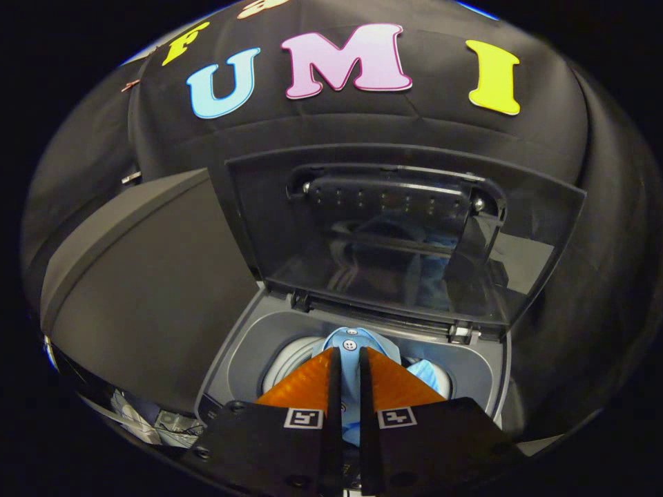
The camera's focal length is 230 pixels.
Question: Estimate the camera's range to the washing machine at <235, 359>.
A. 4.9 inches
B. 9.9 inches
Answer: B. 9.9 inches

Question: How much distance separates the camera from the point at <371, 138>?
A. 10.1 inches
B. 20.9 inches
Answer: B. 20.9 inches

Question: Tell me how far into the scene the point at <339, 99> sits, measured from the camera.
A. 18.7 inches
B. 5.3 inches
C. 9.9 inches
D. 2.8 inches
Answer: A. 18.7 inches

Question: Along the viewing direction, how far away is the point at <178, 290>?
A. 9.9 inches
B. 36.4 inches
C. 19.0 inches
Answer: A. 9.9 inches

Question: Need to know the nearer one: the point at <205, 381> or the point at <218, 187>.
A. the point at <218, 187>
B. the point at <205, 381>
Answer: B. the point at <205, 381>

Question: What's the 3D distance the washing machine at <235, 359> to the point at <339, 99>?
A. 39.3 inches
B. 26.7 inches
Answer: B. 26.7 inches

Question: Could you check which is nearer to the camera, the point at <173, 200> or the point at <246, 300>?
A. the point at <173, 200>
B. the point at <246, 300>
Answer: A. the point at <173, 200>

